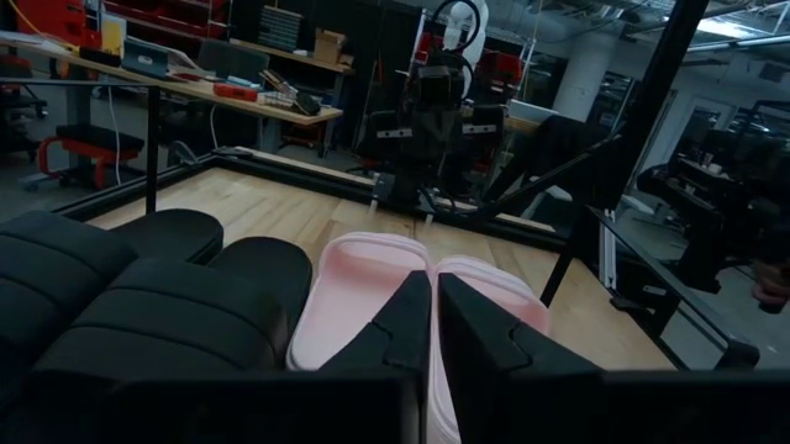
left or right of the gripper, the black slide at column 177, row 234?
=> left
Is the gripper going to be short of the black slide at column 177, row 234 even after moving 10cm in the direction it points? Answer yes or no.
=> yes
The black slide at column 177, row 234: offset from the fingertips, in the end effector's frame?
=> left: 19.1cm, then down: 6.2cm, then forward: 20.4cm
